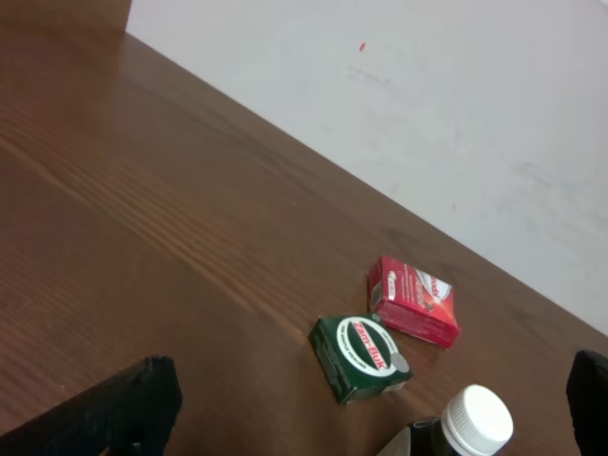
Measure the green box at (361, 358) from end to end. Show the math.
Actual size ~ 6.4 cm
Opposite edges: (342, 315), (377, 394)
Apparent size = sqrt((377 - 342)**2 + (394 - 315)**2) = 86 px
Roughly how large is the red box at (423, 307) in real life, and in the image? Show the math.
Actual size ~ 9.2 cm
Opposite edges: (369, 282), (456, 322)
Apparent size = sqrt((456 - 369)**2 + (322 - 282)**2) = 96 px
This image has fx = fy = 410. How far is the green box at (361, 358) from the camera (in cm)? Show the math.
Distance from the camera = focal length * actual size / apparent size = 410 * 6.4 / 86 = 30.5 cm
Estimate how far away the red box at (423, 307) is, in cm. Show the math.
Distance from the camera = focal length * actual size / apparent size = 410 * 9.2 / 96 = 39.3 cm
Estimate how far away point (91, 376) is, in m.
0.231
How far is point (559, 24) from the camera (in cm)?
49.4
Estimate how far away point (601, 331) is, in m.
0.633
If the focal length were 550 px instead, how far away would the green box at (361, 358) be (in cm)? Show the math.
Distance from the camera = focal length * actual size / apparent size = 550 * 6.4 / 86 = 40.9 cm
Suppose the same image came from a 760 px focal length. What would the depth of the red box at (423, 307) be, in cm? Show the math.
Distance from the camera = focal length * actual size / apparent size = 760 * 9.2 / 96 = 72.8 cm
